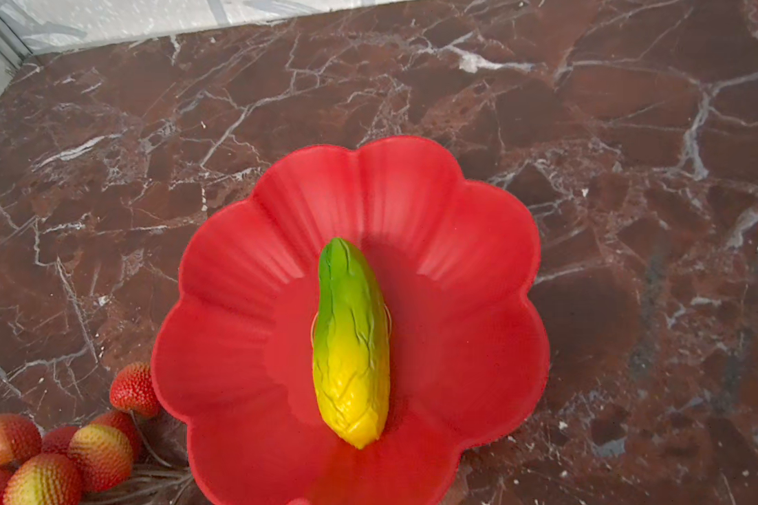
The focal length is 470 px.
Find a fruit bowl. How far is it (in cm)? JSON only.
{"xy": [443, 233], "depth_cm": 32.8}
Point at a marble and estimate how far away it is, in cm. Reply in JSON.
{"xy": [741, 124], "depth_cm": 32.3}
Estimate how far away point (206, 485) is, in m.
0.261
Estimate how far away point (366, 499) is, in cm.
24.5
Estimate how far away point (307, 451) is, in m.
0.287
